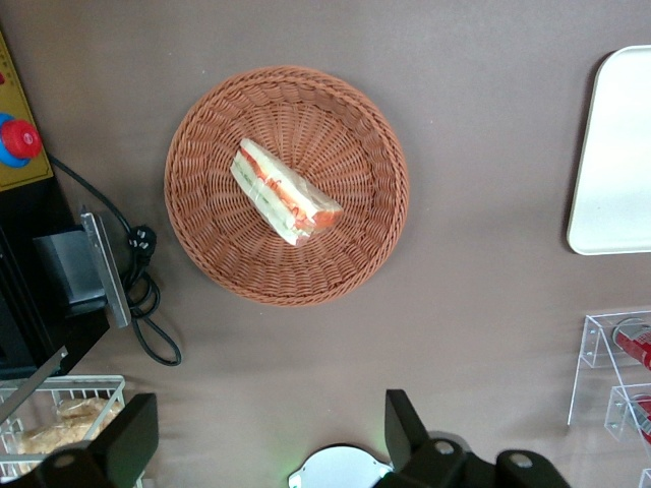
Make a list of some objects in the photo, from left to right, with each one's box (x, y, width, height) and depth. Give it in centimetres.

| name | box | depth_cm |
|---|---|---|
| red emergency stop button | [0, 119, 42, 40] | 42.0 |
| white wire basket | [0, 375, 125, 107] | 61.9 |
| packaged bread | [14, 398, 108, 56] | 58.8 |
| round wicker basket | [165, 66, 243, 240] | 47.5 |
| wrapped sandwich | [231, 138, 112, 108] | 42.6 |
| white tray | [568, 46, 83, 209] | 51.7 |
| clear acrylic rack | [568, 311, 83, 177] | 61.5 |

